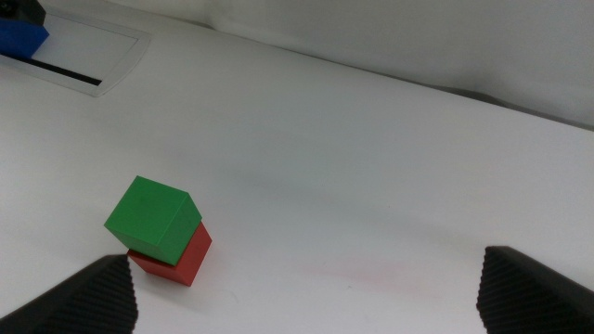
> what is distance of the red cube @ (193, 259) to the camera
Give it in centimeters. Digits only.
40.0
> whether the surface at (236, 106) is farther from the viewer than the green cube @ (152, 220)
Yep.
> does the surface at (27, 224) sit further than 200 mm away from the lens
Yep.
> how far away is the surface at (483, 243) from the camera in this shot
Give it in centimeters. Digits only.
42.3
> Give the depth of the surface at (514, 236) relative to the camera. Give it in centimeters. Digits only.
42.6
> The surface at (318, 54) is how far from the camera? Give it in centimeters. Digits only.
57.6
